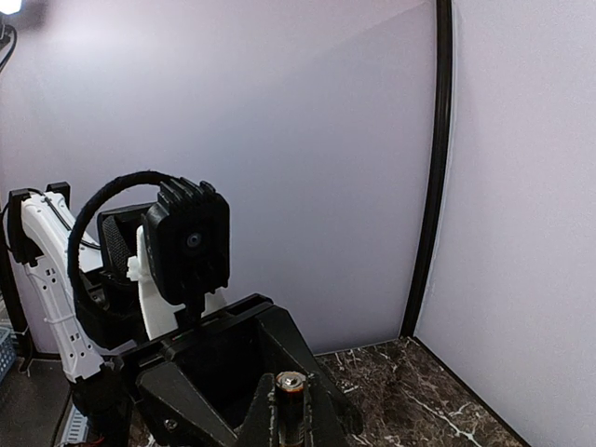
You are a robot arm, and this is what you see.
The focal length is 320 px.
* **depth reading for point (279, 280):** 700 mm
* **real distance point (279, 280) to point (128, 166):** 401 mm
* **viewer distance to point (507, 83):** 508 mm
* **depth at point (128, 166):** 549 mm
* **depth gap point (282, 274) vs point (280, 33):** 143 mm
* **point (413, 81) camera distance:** 666 mm
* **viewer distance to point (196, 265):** 137 mm
